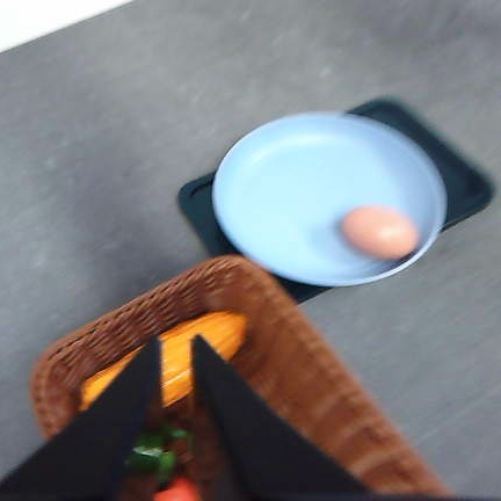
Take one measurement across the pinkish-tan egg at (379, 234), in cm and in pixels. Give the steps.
Physical size ≈ 4.9 cm
Edges: (379, 205), (379, 258)
Size in the image = 258 - 205 = 53 px
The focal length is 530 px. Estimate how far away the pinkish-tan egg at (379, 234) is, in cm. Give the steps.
Distance from the camera = focal length * physical size / size in the image = 530 * 4.9 / 53 = 49.0 cm
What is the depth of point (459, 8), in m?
0.680
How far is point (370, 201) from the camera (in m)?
0.511
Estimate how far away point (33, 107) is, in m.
0.651
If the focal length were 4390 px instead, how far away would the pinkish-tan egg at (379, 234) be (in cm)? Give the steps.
Distance from the camera = focal length * physical size / size in the image = 4390 * 4.9 / 53 = 405.9 cm
